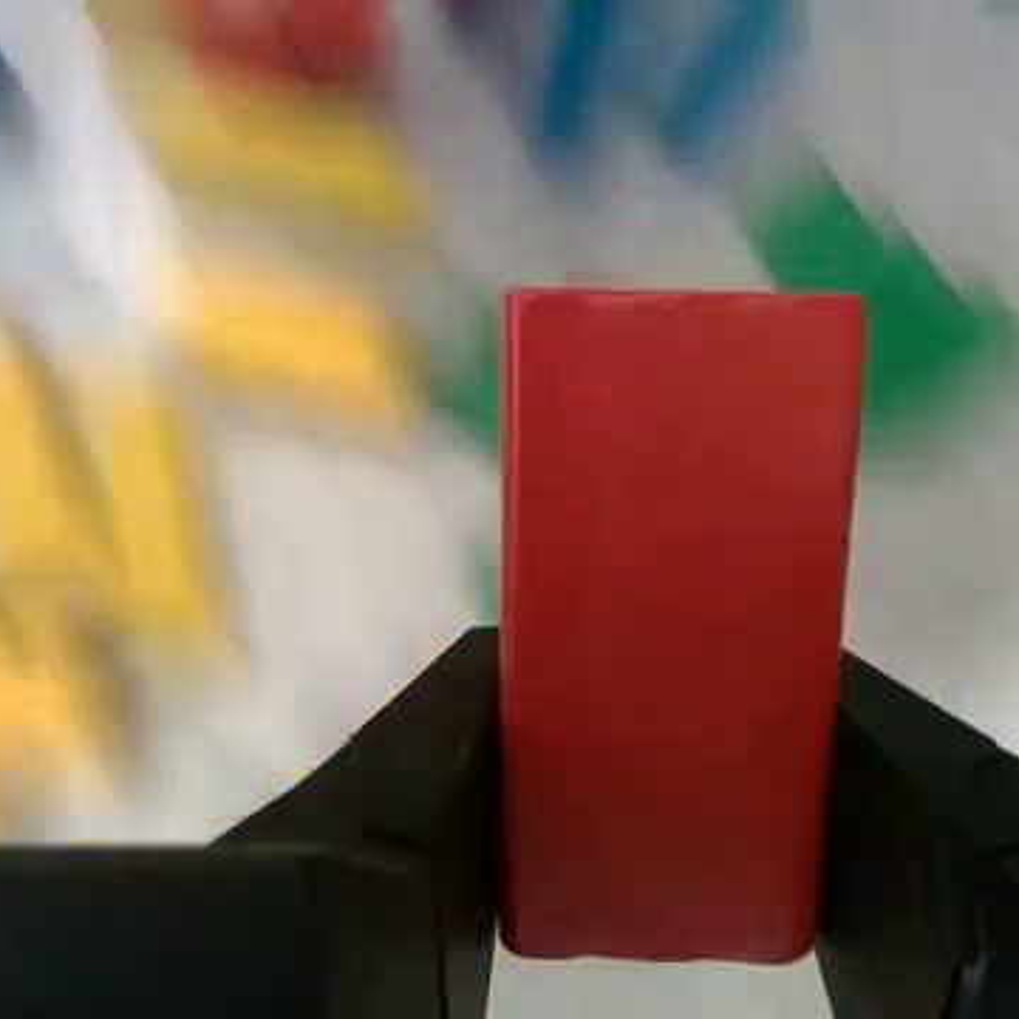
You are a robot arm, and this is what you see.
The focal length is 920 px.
Operator: Before I do anything, I need to know how wide the red bar block is.
Robot: About 1.1 inches across.
Operator: Measure the red bar block for me, longest side.
Robot: Probably 2.3 inches.
